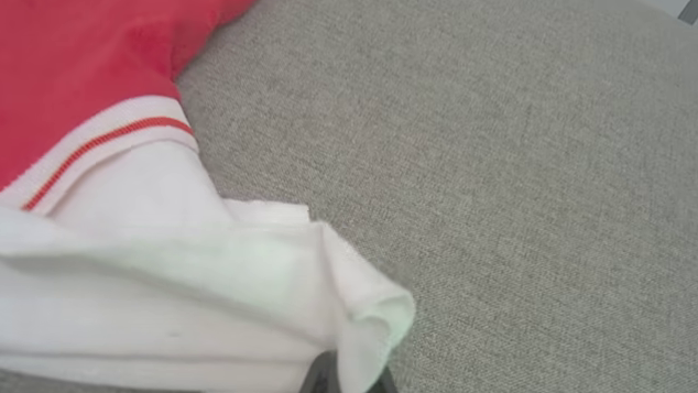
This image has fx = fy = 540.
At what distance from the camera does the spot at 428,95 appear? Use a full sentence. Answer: Measured from the camera, the spot at 428,95 is 22.7cm away.
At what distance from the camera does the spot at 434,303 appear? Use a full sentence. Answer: Measured from the camera, the spot at 434,303 is 16.9cm away.
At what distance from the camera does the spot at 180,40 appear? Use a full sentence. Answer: Measured from the camera, the spot at 180,40 is 20.3cm away.
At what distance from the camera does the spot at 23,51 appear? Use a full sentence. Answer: Measured from the camera, the spot at 23,51 is 18.1cm away.
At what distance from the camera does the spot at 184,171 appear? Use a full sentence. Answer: Measured from the camera, the spot at 184,171 is 15.5cm away.
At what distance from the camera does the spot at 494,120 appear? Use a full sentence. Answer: Measured from the camera, the spot at 494,120 is 22.8cm away.
